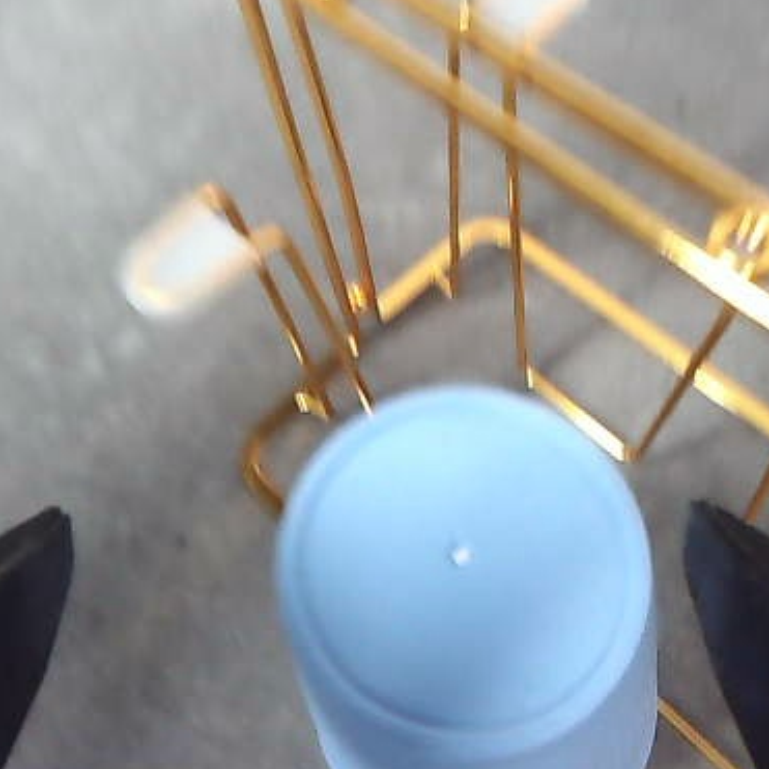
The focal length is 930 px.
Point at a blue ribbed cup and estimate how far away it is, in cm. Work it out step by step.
Position in the image: (467, 575)
Opposite edges: (280, 599), (651, 599)
Apparent size = 651 - 280 = 371 px
Real size ≈ 5.4 cm
Depth = focal length * real size / apparent size = 930 * 5.4 / 371 = 13.5 cm
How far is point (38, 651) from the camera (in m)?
0.11
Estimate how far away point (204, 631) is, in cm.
28.7
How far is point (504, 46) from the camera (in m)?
0.16
